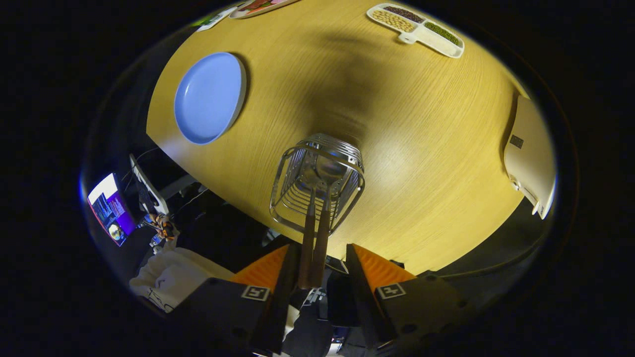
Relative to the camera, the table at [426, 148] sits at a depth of 19 centimeters.
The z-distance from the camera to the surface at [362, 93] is 17 centimeters.
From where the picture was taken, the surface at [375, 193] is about 24 centimeters away.
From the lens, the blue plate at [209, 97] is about 20 centimeters away.
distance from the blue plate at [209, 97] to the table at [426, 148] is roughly 38 centimeters
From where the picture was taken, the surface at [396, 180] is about 22 centimeters away.
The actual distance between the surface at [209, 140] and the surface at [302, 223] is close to 26 centimeters.
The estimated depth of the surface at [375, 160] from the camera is 21 centimeters.
